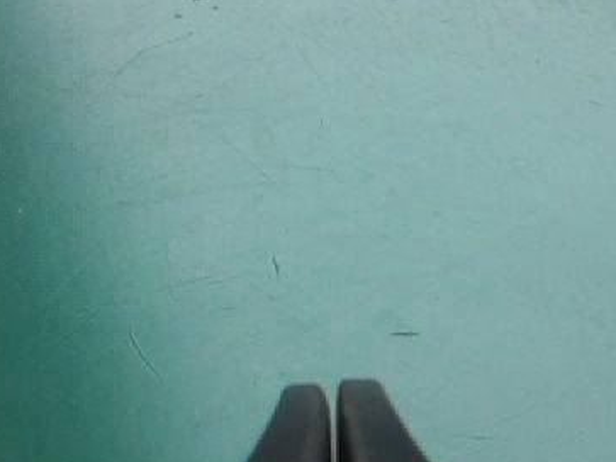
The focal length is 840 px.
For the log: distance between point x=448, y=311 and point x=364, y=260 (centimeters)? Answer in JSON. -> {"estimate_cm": 3.5}
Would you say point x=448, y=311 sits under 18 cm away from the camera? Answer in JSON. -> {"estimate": false}
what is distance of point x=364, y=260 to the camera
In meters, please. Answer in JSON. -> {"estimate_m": 0.298}
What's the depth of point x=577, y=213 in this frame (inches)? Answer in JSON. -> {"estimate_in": 12.3}
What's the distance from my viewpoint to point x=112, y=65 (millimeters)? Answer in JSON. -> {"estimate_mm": 354}
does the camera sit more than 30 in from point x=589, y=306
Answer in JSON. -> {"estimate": false}
